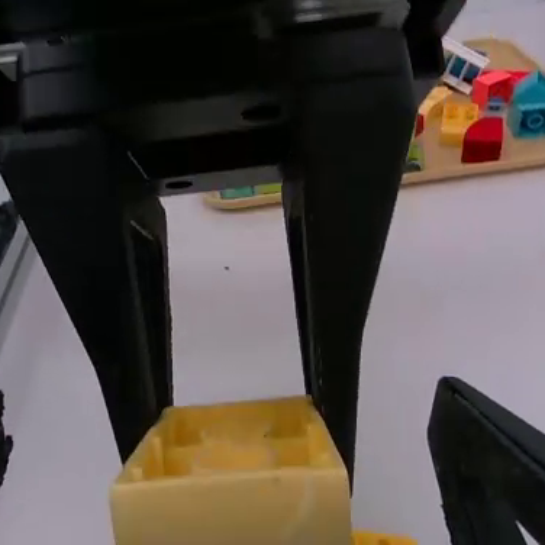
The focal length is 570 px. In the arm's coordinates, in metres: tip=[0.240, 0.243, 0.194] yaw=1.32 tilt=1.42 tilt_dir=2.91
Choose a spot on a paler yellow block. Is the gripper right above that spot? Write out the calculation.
Paler yellow block: at (238, 473)
Spot straight below the gripper: (221, 426)
Error right in the picture ≈ 0.004 m
Error up in the picture ≈ -0.017 m
Picture right, in the arm's axes = (cos(yaw), sin(yaw)) = (cos(1.32), sin(1.32)) = (0.248, 0.969)
Picture up, in the arm's axes = (-sin(yaw), cos(yaw)) = (-0.969, 0.248)
Move = error right × picture right + error up × picture up = 0.004 × (0.248, 0.969) + (-0.017) × (-0.969, 0.248) = (0.017, 0.000) m
Goal = tip + move = (0.240, 0.243) + (0.017, 0.000) = (0.257, 0.243) m
Distance to move = √(0.017² + 0.000²) = 0.017 m
Lined up (within 0.02 m)? 0.017 < 0.02, so yes
